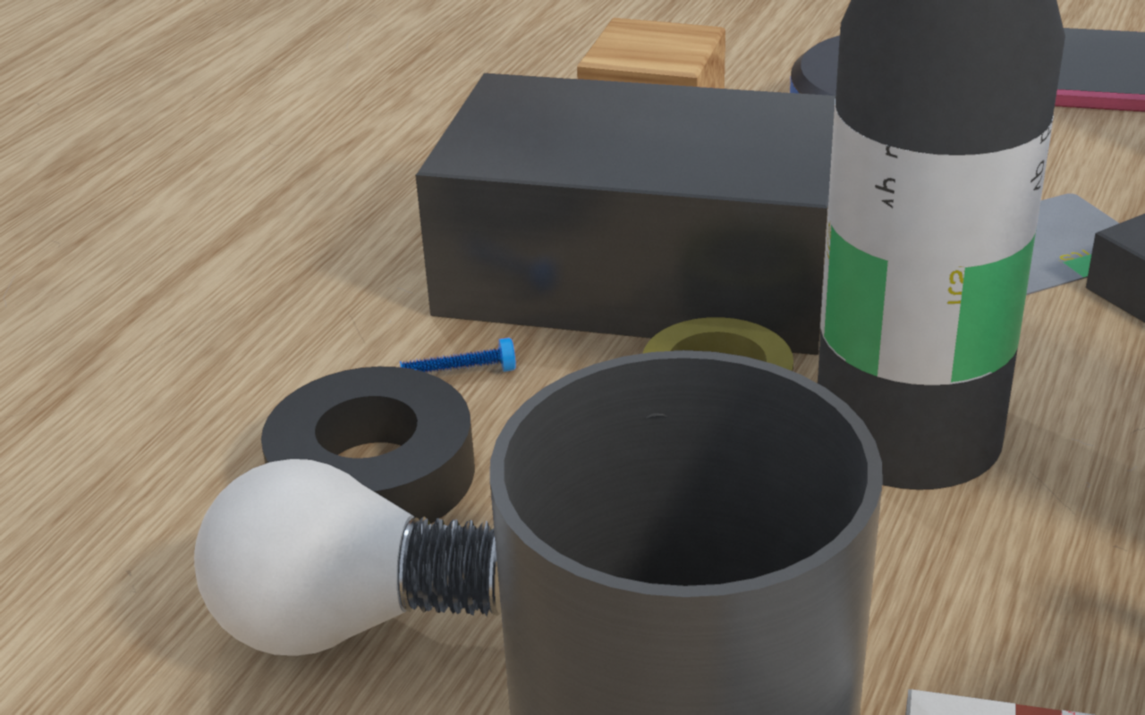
Question: Distance, the box at <629, 207> to the bolt at <471, 359> in centimeters?
Answer: 7.5

Question: Would you say the bulb at <331, 559> is behind the box at <629, 207>, depth-wise, from the camera's view? Yes or no?
Answer: no

Question: Report the depth value at the bolt at <471, 359>. Report lengths in centimeters.
Answer: 53.3

Question: Based on this photo, what's the distance between the bulb at <331, 559> and point <125, 508> in centimeters?
Answer: 11.4

Question: In terms of distance from the camera, by what margin does point <125, 508> exceed point <776, 657> in centimeters?
Answer: 17.5

Question: hey which is further back, point <1099, 173> or point <1085, 369>
Answer: point <1099, 173>

